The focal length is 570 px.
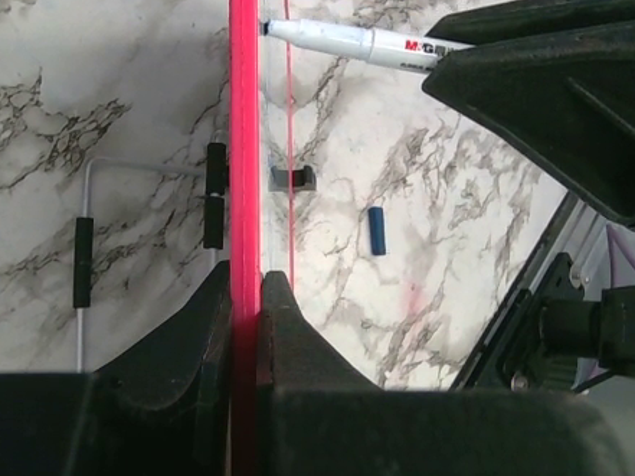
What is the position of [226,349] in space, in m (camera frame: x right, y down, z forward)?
(-0.015, 0.018, 0.090)

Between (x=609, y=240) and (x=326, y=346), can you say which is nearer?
(x=326, y=346)

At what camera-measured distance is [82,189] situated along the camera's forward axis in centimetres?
33.1

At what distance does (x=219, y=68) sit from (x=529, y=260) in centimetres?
44.2

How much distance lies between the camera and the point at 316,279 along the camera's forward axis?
45.3cm

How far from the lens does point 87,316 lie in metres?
0.33

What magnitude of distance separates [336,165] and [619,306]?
0.33 metres

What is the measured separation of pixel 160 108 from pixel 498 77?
26.5 centimetres

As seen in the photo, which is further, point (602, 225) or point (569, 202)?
point (602, 225)

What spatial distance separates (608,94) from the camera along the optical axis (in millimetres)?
159

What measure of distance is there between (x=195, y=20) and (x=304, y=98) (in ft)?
0.36

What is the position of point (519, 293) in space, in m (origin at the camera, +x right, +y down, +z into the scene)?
(0.223, 0.061, 0.650)

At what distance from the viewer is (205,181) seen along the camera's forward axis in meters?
0.39

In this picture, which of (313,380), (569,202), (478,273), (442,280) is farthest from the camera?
(569,202)

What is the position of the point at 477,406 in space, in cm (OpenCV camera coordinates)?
(0.9, 1.0, 3.4)

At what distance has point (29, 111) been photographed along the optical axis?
311mm

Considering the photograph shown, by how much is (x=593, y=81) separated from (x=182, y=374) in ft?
0.45

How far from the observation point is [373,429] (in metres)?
0.03

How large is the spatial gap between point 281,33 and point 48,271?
0.23m

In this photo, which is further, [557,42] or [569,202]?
[569,202]

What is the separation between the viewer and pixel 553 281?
2.264 ft

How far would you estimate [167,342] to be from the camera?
92mm

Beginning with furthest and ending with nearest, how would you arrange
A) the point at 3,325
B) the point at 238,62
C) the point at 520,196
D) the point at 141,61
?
the point at 520,196
the point at 141,61
the point at 3,325
the point at 238,62
